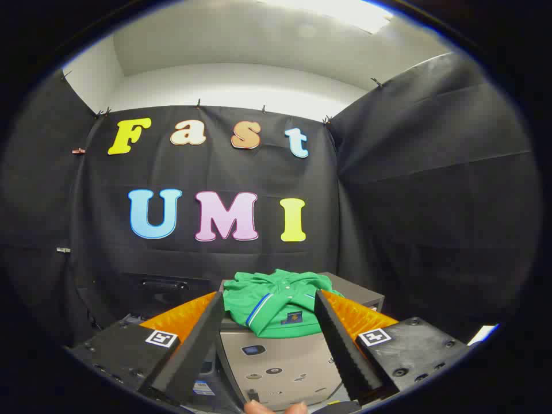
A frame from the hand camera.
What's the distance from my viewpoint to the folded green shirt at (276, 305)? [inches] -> 12.6 in
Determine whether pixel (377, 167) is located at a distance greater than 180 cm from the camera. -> no
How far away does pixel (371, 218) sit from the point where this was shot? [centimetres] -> 100.6 cm
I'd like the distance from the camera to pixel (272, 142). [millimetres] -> 1237 mm
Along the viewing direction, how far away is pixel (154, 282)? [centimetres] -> 49.7 cm
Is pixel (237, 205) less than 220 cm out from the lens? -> yes
